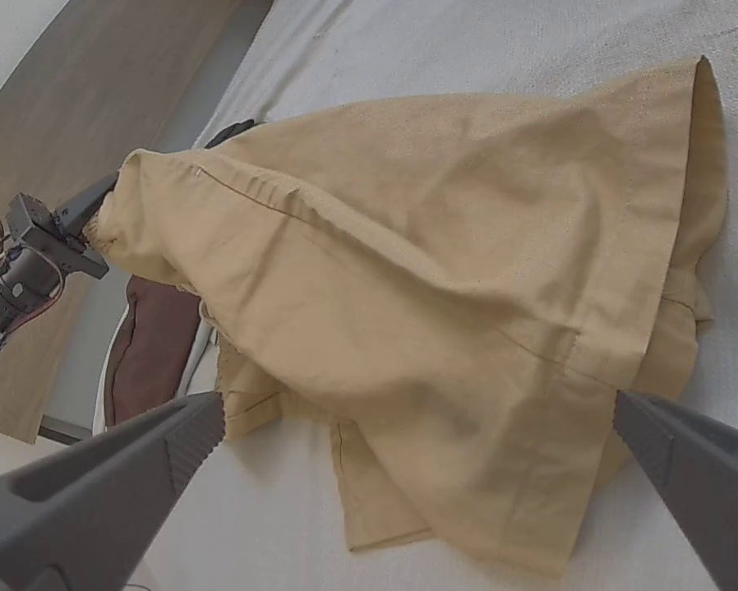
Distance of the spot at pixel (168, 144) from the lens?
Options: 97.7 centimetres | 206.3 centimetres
97.7 centimetres

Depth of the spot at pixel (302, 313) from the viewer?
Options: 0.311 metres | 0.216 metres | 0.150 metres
0.216 metres

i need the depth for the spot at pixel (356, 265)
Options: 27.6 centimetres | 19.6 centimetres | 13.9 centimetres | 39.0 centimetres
19.6 centimetres

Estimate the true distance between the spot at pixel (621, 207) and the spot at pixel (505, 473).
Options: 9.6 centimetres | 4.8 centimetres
9.6 centimetres

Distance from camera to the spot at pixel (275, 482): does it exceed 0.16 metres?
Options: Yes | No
Yes

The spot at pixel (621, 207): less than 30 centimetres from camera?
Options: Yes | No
Yes

